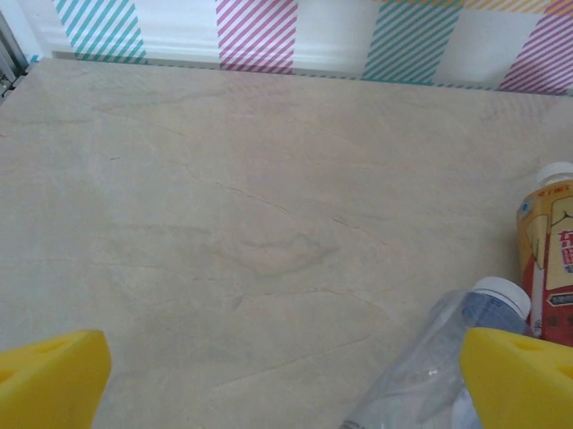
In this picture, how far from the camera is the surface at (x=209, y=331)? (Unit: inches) approx. 9 inches
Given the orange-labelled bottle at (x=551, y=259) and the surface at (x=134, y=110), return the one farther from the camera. the surface at (x=134, y=110)
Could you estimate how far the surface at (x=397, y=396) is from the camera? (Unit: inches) approx. 7 inches
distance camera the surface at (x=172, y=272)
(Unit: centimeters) approx. 25 centimeters
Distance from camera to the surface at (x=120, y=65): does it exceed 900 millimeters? no
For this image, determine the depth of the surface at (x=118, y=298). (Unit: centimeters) approx. 23 centimeters
